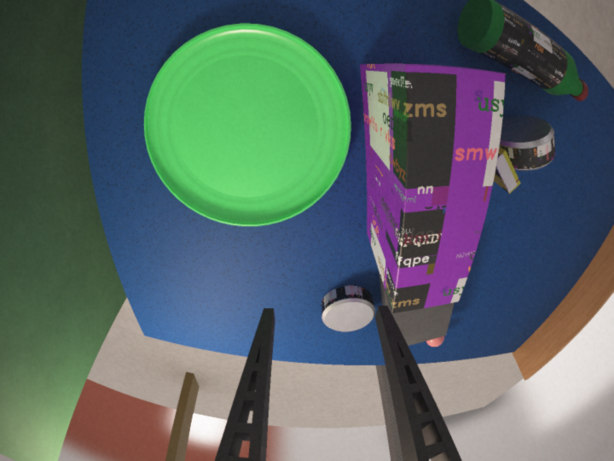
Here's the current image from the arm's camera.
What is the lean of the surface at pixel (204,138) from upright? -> 90 deg.
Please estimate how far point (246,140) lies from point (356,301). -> 26.7 cm.
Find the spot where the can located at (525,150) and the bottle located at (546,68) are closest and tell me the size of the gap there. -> 3.8 cm.
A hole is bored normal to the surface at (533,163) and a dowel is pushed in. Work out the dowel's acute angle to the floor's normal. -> 24 deg.
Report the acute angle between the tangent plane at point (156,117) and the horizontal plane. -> 23 deg.
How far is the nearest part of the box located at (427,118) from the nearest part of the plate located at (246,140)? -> 1.7 cm.
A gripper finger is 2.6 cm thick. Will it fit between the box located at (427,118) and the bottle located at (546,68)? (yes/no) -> Yes.
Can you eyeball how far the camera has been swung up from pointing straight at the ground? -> 34 deg.
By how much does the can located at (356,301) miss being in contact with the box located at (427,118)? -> 9.5 cm.
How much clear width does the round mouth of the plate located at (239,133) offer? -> 22.5 cm.
